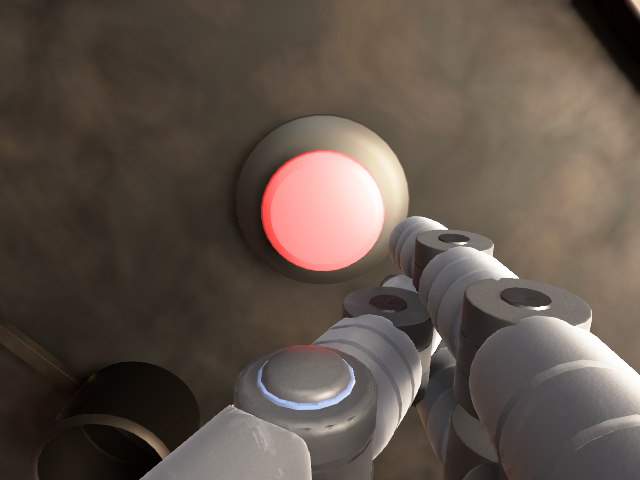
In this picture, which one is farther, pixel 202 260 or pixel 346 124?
pixel 202 260

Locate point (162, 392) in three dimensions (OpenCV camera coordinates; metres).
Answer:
(-0.106, 0.103, 0.312)

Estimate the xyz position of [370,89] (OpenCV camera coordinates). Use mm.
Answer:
(30, -90, 276)

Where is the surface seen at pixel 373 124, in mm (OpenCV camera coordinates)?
(33, -70, 282)

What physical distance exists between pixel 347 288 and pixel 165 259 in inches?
4.85

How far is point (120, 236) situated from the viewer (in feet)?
0.995

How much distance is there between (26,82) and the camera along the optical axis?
10.80 inches

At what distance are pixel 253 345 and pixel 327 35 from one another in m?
0.208

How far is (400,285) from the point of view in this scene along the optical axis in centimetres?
13.5

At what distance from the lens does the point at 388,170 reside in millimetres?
279

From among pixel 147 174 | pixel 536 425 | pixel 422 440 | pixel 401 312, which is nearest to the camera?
pixel 536 425

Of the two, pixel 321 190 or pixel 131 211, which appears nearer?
pixel 321 190

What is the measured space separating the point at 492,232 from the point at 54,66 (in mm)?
287

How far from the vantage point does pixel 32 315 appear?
32.0cm

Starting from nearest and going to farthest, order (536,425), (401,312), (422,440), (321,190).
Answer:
(536,425), (401,312), (321,190), (422,440)

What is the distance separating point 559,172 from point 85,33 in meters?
0.296

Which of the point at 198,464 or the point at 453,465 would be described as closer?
the point at 198,464

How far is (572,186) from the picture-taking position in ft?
0.964

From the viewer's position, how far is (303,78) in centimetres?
27.4

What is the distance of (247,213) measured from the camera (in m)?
0.288

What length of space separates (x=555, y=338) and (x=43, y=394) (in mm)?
371

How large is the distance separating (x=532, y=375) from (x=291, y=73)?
9.47 inches

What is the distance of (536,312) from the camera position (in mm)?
86
